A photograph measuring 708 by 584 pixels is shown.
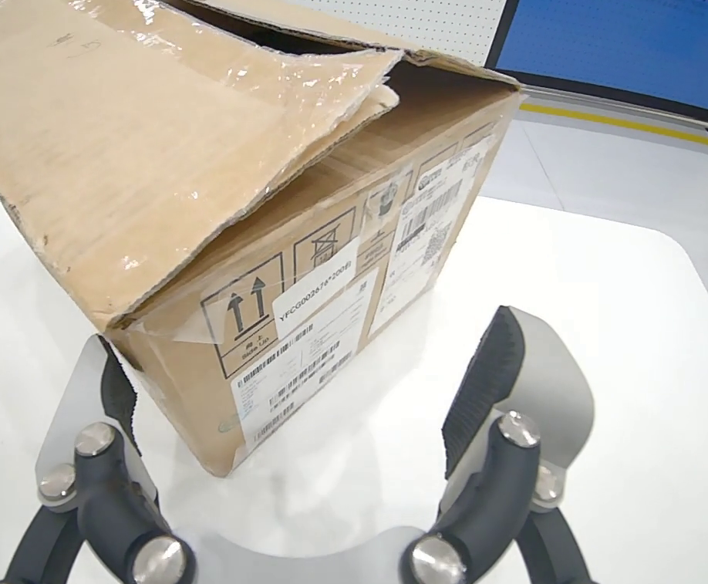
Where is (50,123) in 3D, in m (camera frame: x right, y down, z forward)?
(-0.103, -0.057, 0.114)

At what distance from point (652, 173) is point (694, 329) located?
72.96 inches

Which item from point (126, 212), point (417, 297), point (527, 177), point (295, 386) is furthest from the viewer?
point (527, 177)

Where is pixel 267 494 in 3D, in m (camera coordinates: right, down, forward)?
(-0.053, 0.125, 0.220)

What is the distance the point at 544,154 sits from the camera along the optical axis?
1.736m

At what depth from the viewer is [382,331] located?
11.93 inches

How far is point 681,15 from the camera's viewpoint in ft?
5.864

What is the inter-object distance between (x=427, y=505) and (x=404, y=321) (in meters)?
0.133

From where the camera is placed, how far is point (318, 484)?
0.747ft

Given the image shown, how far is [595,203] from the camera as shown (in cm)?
154.9

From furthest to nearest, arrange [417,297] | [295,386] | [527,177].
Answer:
[527,177] > [417,297] > [295,386]

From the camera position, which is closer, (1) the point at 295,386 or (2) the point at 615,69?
(1) the point at 295,386

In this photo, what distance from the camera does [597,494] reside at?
24.8 centimetres

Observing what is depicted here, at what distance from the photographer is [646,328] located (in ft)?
1.115

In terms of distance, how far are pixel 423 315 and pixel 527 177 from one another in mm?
1517

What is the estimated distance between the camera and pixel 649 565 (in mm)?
225

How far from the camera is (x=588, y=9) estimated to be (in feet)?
5.941

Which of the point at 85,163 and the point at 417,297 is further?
the point at 417,297

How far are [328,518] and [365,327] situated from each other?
11.6 cm

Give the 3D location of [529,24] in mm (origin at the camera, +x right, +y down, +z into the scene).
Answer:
(879, -1328, 1881)

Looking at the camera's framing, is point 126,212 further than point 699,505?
No

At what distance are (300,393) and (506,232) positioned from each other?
27.7 cm

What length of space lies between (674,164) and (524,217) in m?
2.037
